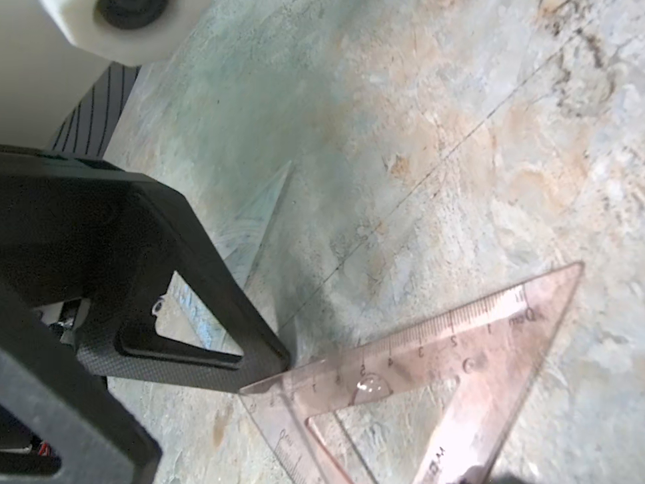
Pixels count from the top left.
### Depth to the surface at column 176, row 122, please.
37.2 cm

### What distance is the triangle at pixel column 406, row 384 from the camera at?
11.0 cm

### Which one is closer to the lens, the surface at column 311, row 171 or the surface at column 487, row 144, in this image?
the surface at column 487, row 144

